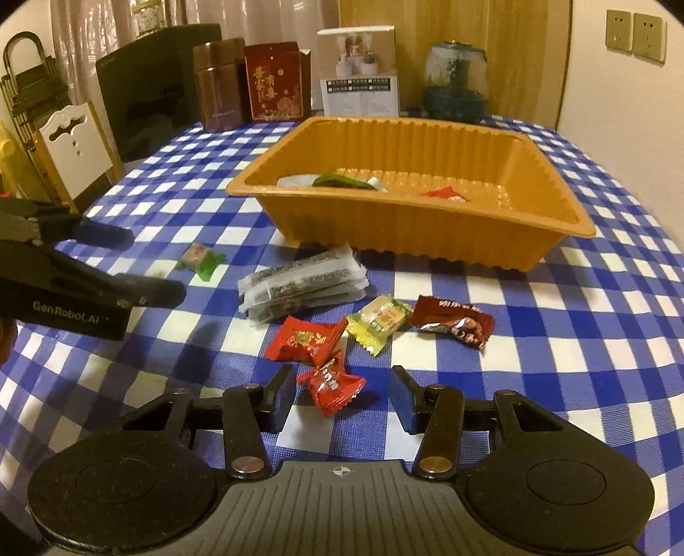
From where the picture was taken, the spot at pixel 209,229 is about 30.0 centimeters away.
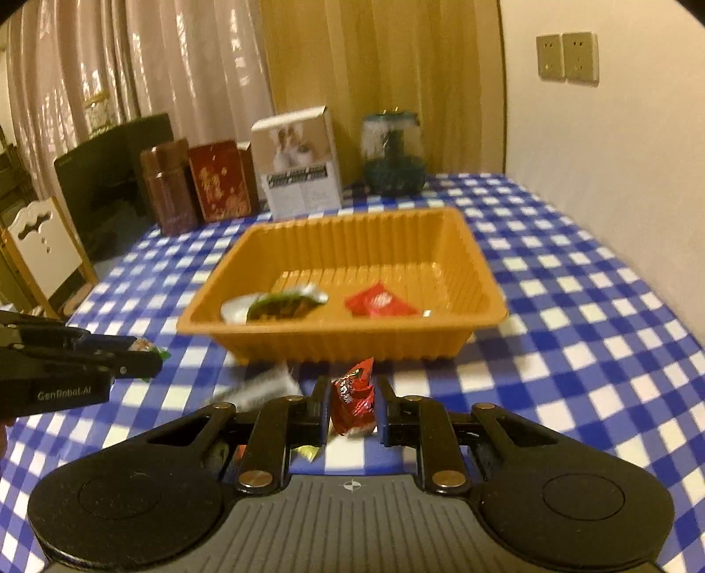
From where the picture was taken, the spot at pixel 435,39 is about 50.3 centimeters away.
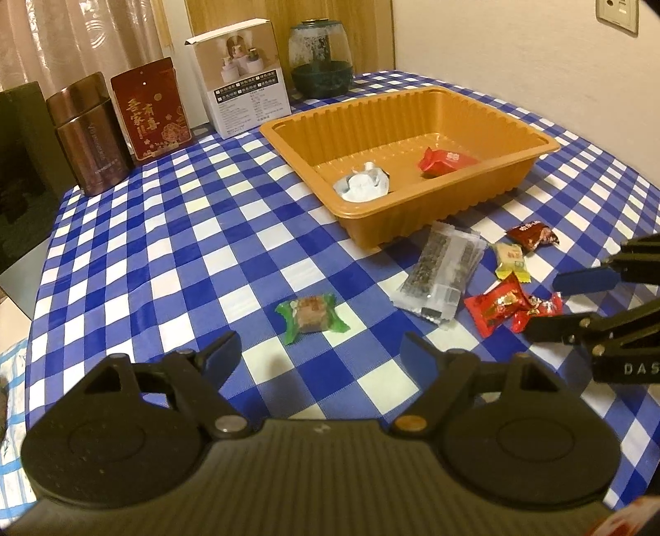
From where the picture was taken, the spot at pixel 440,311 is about 18.8 centimeters away.
